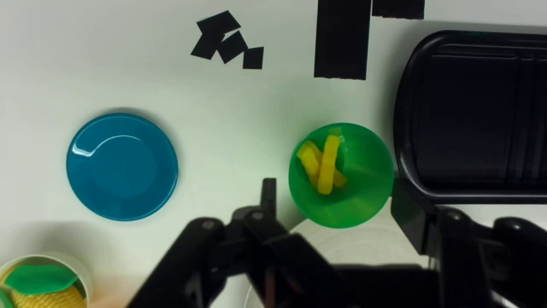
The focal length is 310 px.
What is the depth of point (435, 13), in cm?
29.6
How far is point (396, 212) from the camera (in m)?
0.16
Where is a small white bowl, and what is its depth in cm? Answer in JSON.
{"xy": [48, 258], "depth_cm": 26.3}
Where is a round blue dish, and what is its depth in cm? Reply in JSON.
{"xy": [122, 165], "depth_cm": 28.7}
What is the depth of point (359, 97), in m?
0.30
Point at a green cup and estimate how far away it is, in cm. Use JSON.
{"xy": [340, 210], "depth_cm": 25.6}
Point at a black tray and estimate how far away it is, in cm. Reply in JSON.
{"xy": [470, 118], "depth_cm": 30.4}
